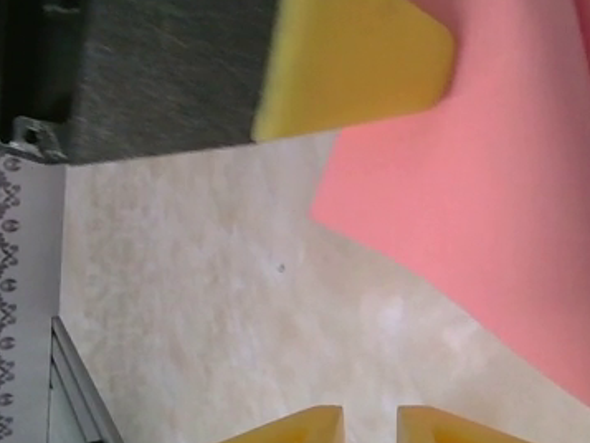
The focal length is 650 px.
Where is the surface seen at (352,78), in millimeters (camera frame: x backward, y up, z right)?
(-106, 24, 10)

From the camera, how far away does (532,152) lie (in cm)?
13.2

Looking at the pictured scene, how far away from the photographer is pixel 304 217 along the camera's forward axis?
0.23 metres

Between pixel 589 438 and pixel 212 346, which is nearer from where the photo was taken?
pixel 589 438

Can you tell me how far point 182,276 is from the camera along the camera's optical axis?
0.34m

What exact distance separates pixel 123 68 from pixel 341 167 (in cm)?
10.2

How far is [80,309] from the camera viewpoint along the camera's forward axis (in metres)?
0.56

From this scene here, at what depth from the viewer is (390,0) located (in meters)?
0.11

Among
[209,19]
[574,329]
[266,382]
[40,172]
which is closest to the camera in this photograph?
[209,19]

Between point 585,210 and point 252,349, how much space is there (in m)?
0.17

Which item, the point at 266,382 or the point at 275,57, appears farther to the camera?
the point at 266,382

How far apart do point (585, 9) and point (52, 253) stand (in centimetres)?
60.7

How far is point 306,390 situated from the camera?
23.0cm

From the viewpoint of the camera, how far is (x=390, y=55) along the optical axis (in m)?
0.11

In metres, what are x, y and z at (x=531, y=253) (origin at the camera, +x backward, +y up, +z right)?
(-0.134, -0.007, 0.050)

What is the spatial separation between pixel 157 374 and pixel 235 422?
10.7cm

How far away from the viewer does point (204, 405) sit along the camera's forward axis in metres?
0.32

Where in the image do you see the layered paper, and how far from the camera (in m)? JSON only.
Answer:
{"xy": [518, 151], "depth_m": 0.135}
